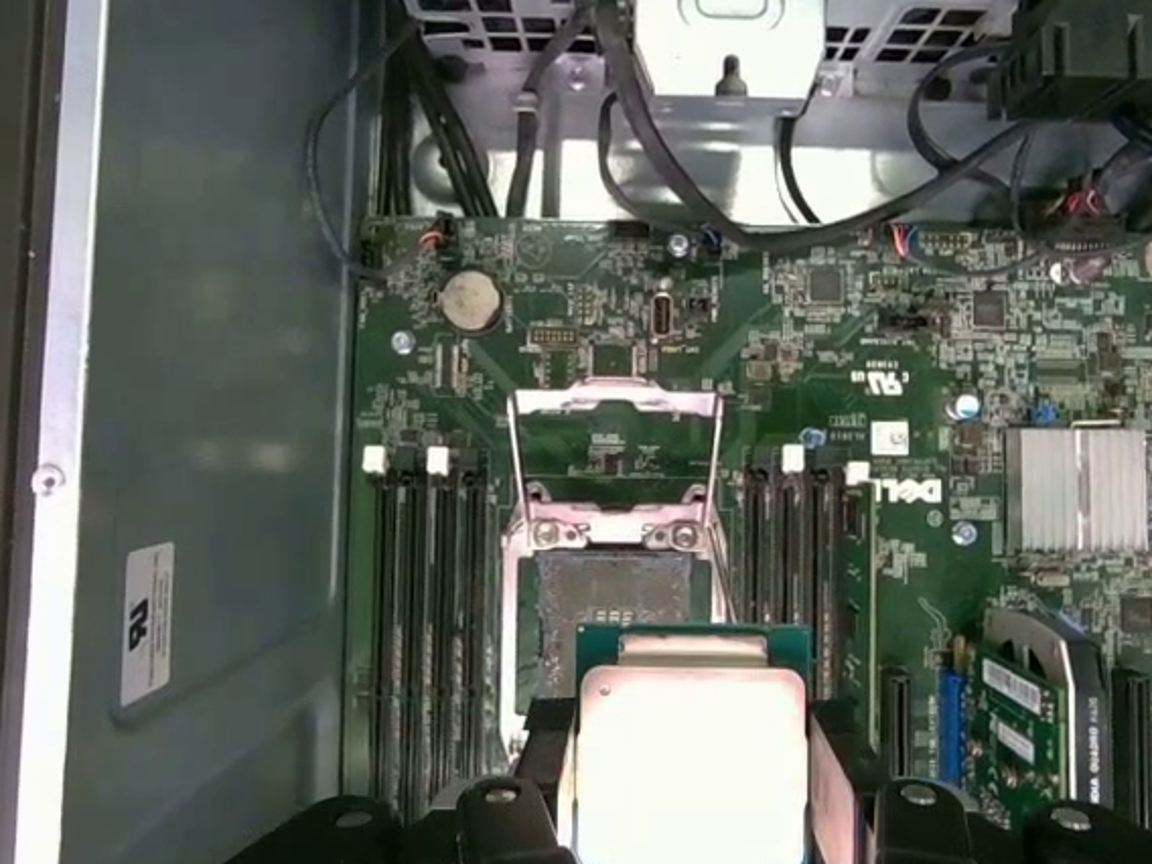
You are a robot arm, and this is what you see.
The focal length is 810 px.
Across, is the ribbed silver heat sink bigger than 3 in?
no

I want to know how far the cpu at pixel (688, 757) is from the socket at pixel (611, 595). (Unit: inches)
5.0 in

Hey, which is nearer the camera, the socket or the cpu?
the cpu

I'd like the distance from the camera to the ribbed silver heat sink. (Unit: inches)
10.6 in

